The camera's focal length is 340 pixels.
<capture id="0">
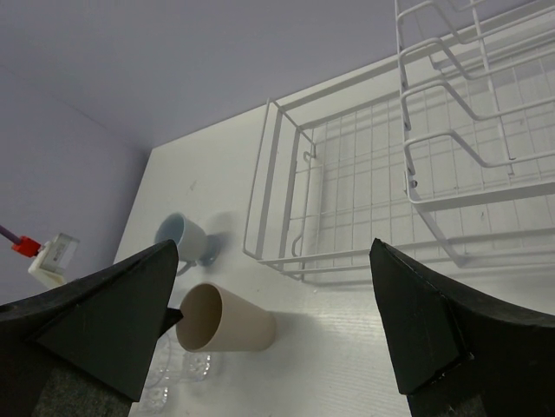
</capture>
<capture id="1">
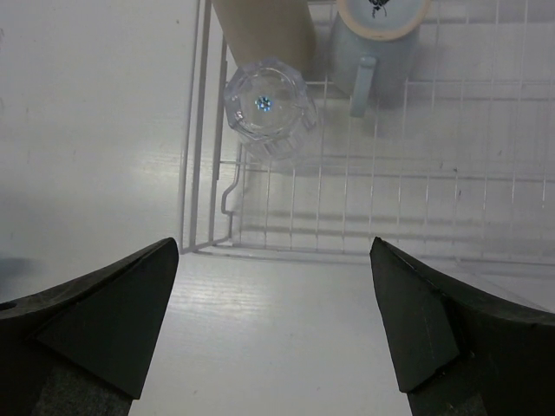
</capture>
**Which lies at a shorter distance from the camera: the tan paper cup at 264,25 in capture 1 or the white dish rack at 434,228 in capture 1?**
The tan paper cup

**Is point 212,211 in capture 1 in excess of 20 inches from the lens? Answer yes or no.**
No

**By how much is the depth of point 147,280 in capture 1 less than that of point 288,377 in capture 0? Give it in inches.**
13.6 inches

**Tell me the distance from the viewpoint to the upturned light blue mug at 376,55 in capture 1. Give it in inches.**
Roughly 10.5 inches

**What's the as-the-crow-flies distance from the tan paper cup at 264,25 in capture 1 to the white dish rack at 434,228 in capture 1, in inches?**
Roughly 10.4 inches

